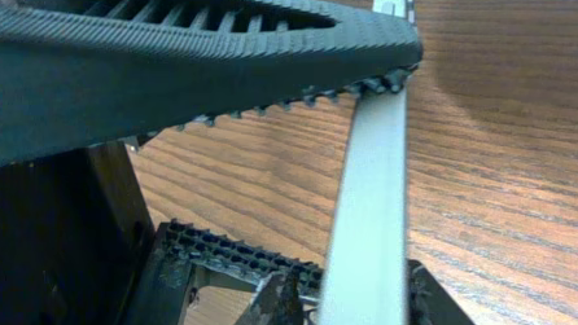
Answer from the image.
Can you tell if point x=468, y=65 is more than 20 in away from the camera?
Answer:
No.
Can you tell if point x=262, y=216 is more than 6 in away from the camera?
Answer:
Yes.
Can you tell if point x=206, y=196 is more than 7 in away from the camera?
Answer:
Yes.
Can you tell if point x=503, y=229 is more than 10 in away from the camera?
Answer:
No.
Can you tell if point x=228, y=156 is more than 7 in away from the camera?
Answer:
Yes.
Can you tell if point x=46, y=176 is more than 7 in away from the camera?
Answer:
No.
